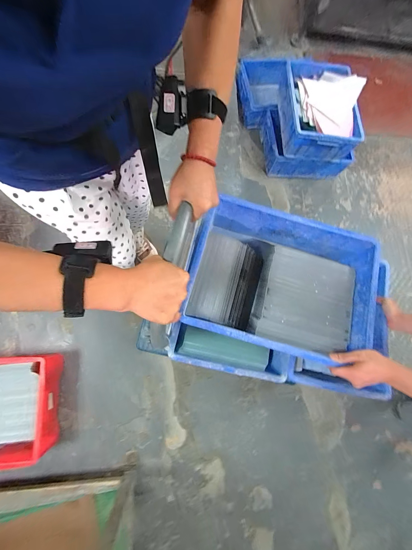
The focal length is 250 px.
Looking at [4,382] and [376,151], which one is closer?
[4,382]

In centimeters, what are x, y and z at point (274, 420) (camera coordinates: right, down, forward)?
(31.3, 66.4, 112.0)

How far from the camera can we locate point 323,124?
128.4 cm

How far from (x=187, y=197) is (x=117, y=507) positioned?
93.5cm

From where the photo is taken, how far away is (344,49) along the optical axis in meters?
1.63

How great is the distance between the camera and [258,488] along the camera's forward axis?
3.391ft

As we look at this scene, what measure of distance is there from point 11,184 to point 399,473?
185.8 cm

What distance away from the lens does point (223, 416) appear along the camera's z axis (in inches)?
42.39

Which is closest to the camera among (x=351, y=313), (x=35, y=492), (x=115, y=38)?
(x=115, y=38)

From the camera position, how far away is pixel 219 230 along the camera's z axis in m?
0.78

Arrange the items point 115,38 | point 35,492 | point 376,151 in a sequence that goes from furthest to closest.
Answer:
1. point 376,151
2. point 35,492
3. point 115,38

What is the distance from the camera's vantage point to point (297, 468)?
3.561 ft

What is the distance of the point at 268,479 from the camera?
3.448 ft

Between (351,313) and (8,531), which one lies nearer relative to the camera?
(351,313)

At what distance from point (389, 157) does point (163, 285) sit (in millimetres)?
1945

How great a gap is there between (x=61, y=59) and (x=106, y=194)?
1.197ft

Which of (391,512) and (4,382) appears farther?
(391,512)

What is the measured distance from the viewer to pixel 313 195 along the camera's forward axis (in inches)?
57.73

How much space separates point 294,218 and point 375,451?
1292mm

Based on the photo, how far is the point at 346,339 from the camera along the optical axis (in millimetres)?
626

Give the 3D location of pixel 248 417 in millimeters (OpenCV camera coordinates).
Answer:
(192, 635, 1099)

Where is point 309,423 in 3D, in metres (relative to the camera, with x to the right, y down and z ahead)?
(0.489, 0.701, 1.157)

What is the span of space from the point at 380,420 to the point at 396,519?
0.43 m
